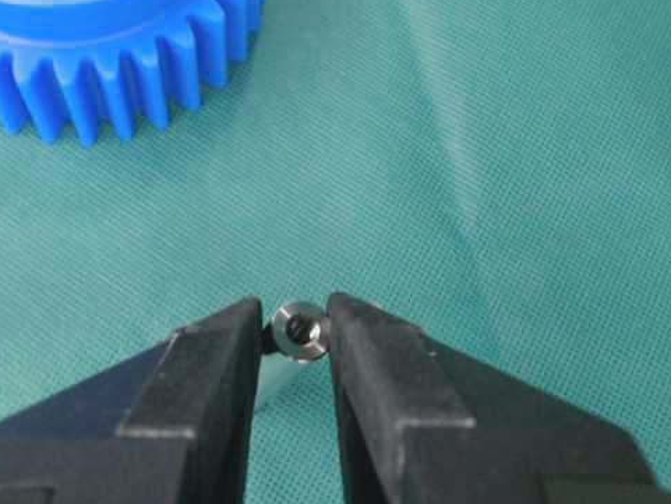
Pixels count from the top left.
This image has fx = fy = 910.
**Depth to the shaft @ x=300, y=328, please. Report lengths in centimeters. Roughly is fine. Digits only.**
15

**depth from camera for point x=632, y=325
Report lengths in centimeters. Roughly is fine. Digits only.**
21

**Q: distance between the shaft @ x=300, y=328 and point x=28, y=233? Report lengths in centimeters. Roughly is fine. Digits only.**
8

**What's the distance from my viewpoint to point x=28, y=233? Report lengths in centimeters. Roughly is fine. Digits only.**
20

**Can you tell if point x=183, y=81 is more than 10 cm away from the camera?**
Yes.

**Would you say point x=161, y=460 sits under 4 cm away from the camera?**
No.

